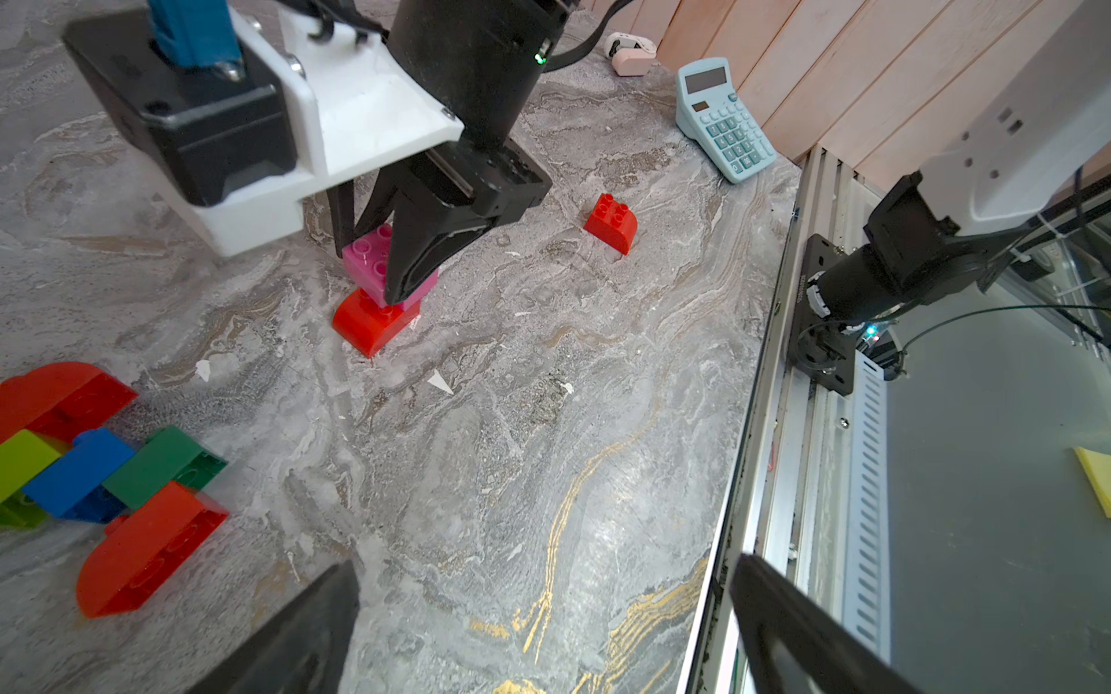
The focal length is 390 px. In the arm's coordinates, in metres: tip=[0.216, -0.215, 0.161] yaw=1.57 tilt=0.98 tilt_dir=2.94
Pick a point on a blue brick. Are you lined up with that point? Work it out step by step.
Blue brick: pixel (87, 456)
Where the gripper would land if lowered vertically: (471, 575)
Offset right in the picture: about -0.172 m
Offset up in the picture: about 0.043 m
Picture right, in the arm's axes = (cos(yaw), sin(yaw)) = (cos(1.57), sin(1.57)) = (0.001, 1.000)
Picture up, in the arm's axes = (-sin(yaw), cos(yaw)) = (-1.000, 0.001)
Move = offset right * picture right + offset up * picture up = -0.172 * (0.001, 1.000) + 0.043 * (-1.000, 0.001) = (-0.043, -0.172) m
Target = tip + move = (0.216, -0.215) + (-0.043, -0.172) = (0.173, -0.387) m
Length of the move = sqrt((-0.043)^2 + (-0.172)^2) = 0.177 m
Lined up (within 0.02 m)? 0.177 >= 0.02, so no
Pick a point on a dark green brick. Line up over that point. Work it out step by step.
Dark green brick: pixel (171, 458)
Where the gripper would land if lowered vertically: (471, 575)
Offset right in the picture: about -0.143 m
Offset up in the picture: about 0.045 m
Picture right, in the arm's axes = (cos(yaw), sin(yaw)) = (cos(1.57), sin(1.57)) = (0.001, 1.000)
Picture up, in the arm's axes = (-sin(yaw), cos(yaw)) = (-1.000, 0.001)
Move = offset right * picture right + offset up * picture up = -0.143 * (0.001, 1.000) + 0.045 * (-1.000, 0.001) = (-0.045, -0.143) m
Target = tip + move = (0.216, -0.215) + (-0.045, -0.143) = (0.171, -0.358) m
Length of the move = sqrt((-0.045)^2 + (-0.143)^2) = 0.150 m
Lined up to begin with (within 0.02 m)? 0.150 >= 0.02, so no
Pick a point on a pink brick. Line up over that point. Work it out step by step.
Pink brick: pixel (368, 254)
Where the gripper would land if lowered vertically: (471, 575)
Offset right in the picture: about -0.076 m
Offset up in the picture: about 0.145 m
Picture right, in the arm's axes = (cos(yaw), sin(yaw)) = (cos(1.57), sin(1.57)) = (0.001, 1.000)
Picture up, in the arm's axes = (-sin(yaw), cos(yaw)) = (-1.000, 0.001)
Move = offset right * picture right + offset up * picture up = -0.076 * (0.001, 1.000) + 0.145 * (-1.000, 0.001) = (-0.145, -0.076) m
Target = tip + move = (0.216, -0.215) + (-0.145, -0.076) = (0.071, -0.291) m
Length of the move = sqrt((-0.145)^2 + (-0.076)^2) = 0.164 m
Lined up to begin with (within 0.02 m)? 0.164 >= 0.02, so no
